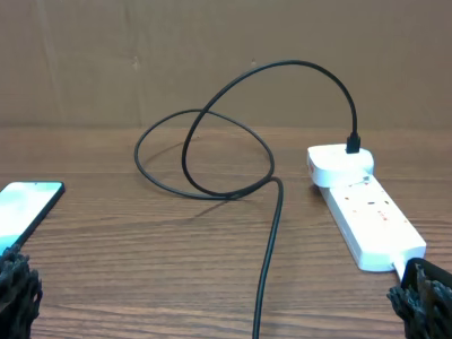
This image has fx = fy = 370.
the phone at (2, 225) horizontal side vs hand: left
end effector to the phone at (2, 225) axial (cm): 24.3
